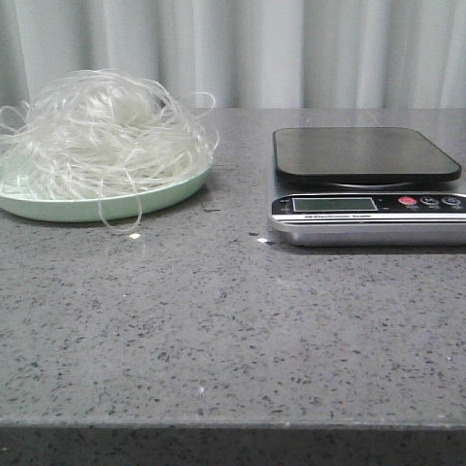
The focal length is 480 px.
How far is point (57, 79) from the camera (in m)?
0.758
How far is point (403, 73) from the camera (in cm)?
80.0
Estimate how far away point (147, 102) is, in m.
0.393
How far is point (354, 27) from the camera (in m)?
0.764
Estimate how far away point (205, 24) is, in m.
0.718
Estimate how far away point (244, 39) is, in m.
0.801
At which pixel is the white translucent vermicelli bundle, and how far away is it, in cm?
(96, 134), 34.3 cm
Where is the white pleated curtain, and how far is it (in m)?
(250, 54), 0.804 m
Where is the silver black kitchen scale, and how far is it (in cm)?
(345, 186), 34.7 cm
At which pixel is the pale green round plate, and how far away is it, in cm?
(35, 191), 35.6 cm
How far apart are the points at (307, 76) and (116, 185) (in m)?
0.545
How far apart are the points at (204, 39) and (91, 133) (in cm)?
44.3
